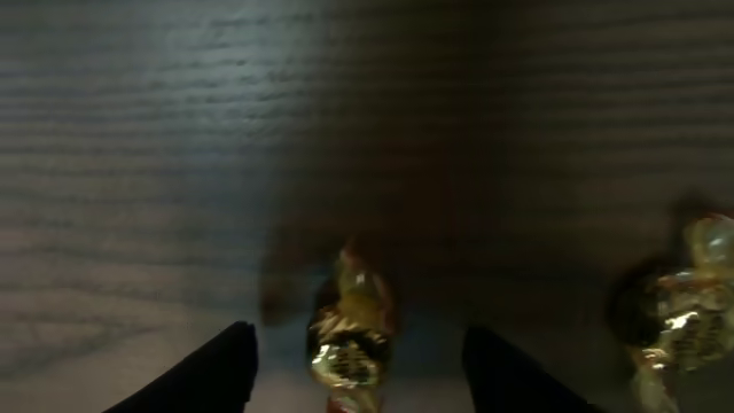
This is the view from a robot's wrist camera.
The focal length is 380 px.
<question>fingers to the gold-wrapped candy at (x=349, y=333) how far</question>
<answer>7 millimetres</answer>
